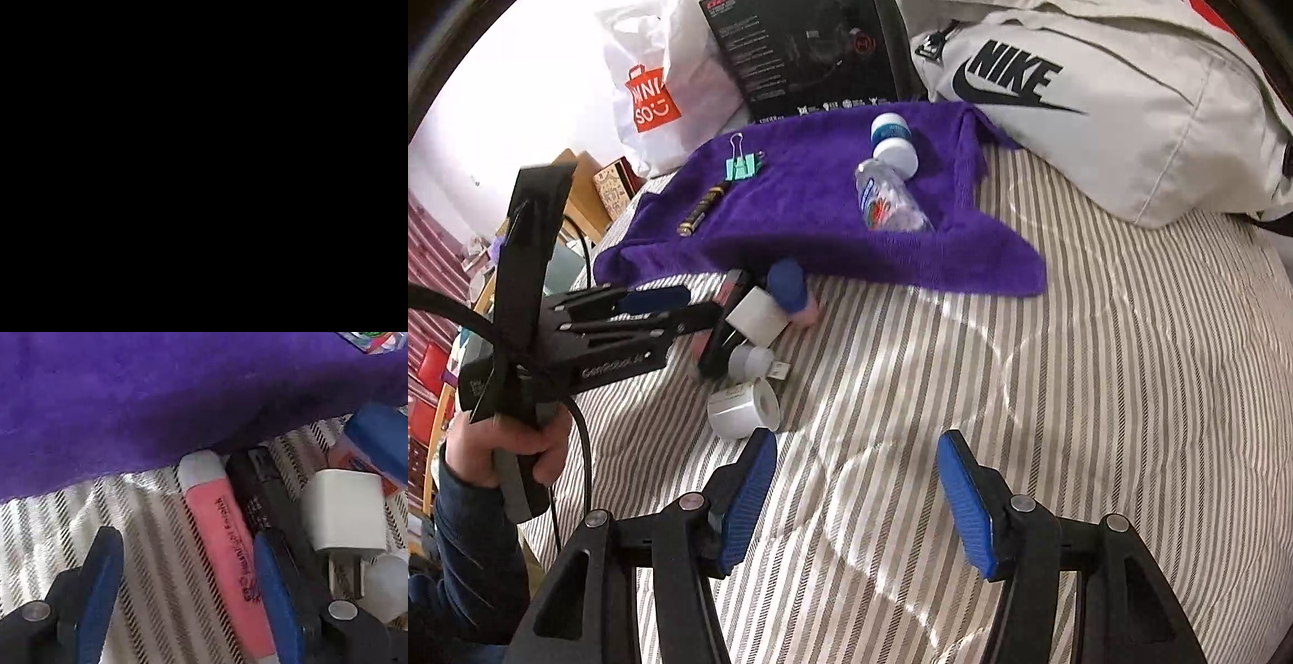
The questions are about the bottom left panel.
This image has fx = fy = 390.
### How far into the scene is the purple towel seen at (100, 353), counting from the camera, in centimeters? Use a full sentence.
Seen from the camera, the purple towel seen at (100, 353) lies at a depth of 16.2 cm.

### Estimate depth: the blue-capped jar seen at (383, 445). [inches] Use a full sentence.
From the viewpoint of this photo, the blue-capped jar seen at (383, 445) is 4.9 in away.

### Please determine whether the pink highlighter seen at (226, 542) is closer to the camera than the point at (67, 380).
Yes

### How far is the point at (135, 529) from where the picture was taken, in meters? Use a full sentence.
In this image, the depth of the point at (135, 529) is roughly 0.140 m.

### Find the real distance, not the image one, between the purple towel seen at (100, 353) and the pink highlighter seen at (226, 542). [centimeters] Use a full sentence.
In the real scene, the purple towel seen at (100, 353) and the pink highlighter seen at (226, 542) are separated by 10.2 cm, point to point.

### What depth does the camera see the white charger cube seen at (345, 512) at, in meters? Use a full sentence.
Relative to the camera, the white charger cube seen at (345, 512) sits at a depth of 0.124 m.

